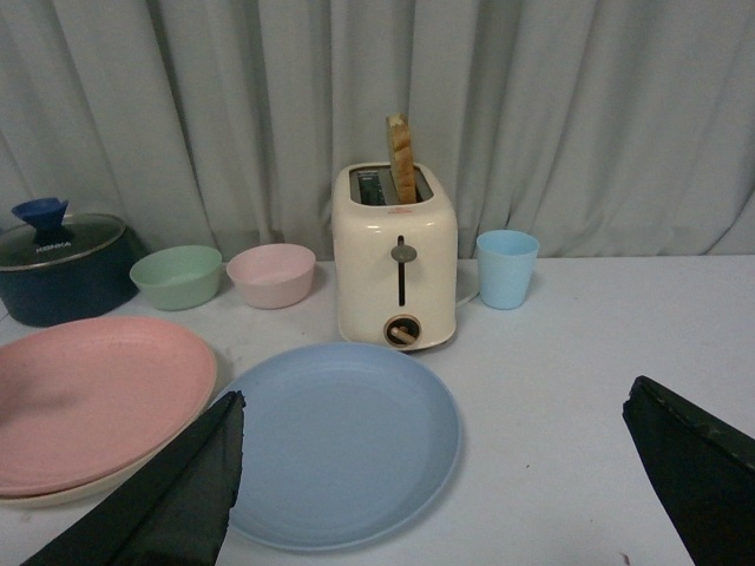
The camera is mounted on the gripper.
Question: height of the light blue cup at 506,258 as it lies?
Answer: 83 mm

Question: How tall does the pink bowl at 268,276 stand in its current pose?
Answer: 44 mm

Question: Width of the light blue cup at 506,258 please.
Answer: 65 mm

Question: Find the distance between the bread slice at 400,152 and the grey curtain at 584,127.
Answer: 267 mm

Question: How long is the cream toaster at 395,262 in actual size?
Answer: 178 mm

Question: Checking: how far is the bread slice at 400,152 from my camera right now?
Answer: 503 mm

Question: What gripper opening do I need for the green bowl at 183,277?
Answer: 113 mm

